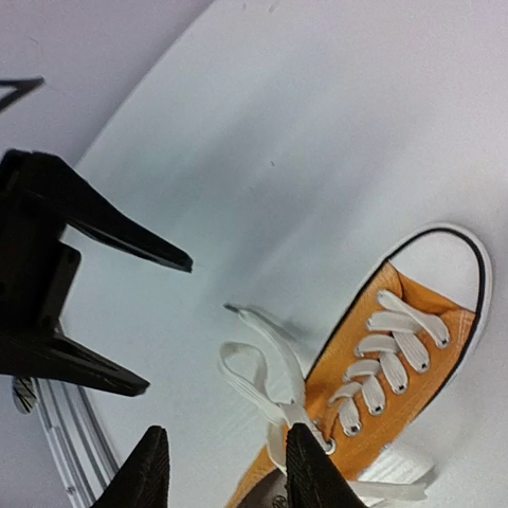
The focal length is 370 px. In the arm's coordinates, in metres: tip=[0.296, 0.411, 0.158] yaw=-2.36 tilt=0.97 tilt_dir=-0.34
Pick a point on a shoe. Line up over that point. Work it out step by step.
Shoe: at (409, 330)
Going straight down, the gripper lands at: (336, 412)
Gap right in the image ≈ 0.040 m
Gap up in the image ≈ 0.040 m
Image right, in the arm's axes = (cos(yaw), sin(yaw)) = (cos(-2.36), sin(-2.36)) = (-0.710, -0.704)
Image up, in the arm's axes = (-sin(yaw), cos(yaw)) = (0.704, -0.710)
Move = gap right × image right + gap up × image up = 0.040 × (-0.710, -0.704) + 0.040 × (0.704, -0.710) = (0.000, -0.057) m
New position = tip + move = (0.296, 0.411) + (0.000, -0.057) = (0.296, 0.354) m
Distance to move = √(0.000² + (-0.057)²) = 0.057 m
Lined up before moving (within 0.02 m)? 0.057 ≥ 0.02, so no
